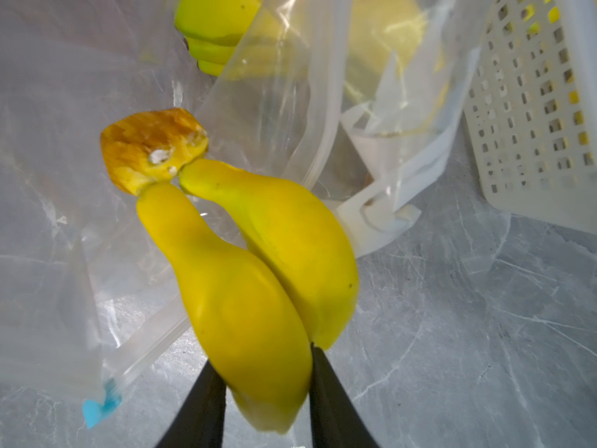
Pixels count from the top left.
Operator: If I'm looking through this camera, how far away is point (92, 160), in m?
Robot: Maybe 0.17 metres.
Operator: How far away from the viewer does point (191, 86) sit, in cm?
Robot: Its depth is about 19 centimetres.
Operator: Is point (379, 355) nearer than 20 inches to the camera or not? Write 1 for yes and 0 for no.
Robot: 1
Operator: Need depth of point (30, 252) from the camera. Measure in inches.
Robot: Maybe 6 inches.
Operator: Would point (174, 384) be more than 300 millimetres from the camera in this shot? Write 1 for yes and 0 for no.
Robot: 0
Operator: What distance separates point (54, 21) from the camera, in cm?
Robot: It's roughly 16 centimetres from the lens.
